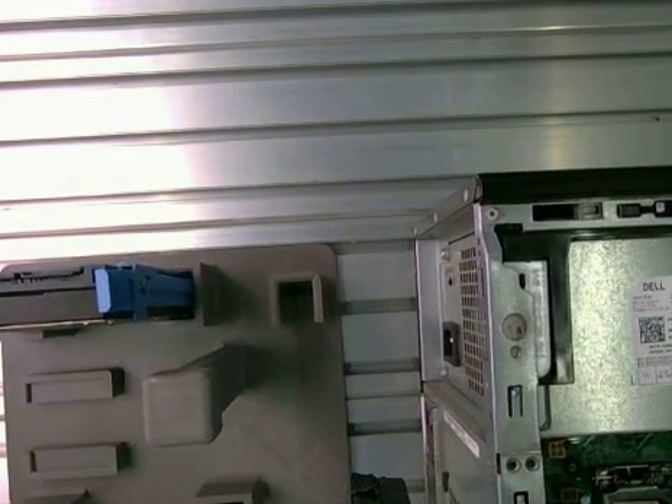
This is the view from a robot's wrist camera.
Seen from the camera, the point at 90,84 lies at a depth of 0.39 m.
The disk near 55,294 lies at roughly 0.22 m from the camera.
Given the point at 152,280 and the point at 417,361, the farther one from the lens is the point at 417,361.
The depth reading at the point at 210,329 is 0.37 m.
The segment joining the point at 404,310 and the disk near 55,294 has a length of 0.22 m.
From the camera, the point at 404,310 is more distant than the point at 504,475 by 0.18 m.
